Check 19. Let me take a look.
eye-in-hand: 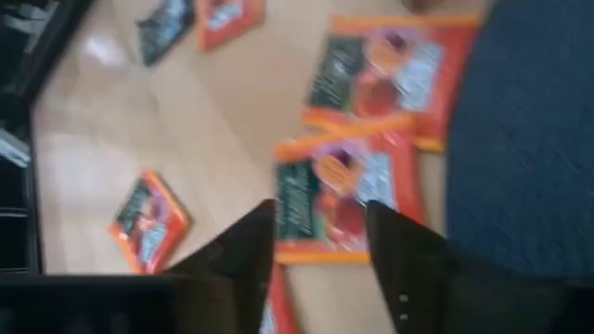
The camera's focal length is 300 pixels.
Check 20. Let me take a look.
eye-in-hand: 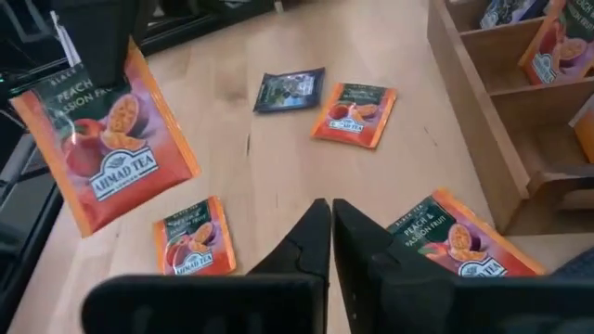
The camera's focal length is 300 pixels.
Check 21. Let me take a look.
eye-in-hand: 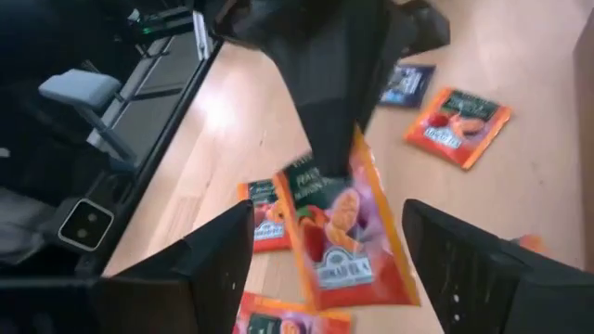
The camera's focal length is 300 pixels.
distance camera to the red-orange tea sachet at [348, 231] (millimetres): 132
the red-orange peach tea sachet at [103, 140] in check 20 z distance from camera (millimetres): 141
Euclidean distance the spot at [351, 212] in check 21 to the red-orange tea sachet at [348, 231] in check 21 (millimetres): 8
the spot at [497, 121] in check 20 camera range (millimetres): 193
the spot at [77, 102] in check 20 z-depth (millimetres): 143
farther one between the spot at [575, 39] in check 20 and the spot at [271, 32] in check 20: spot at [271, 32] in check 20
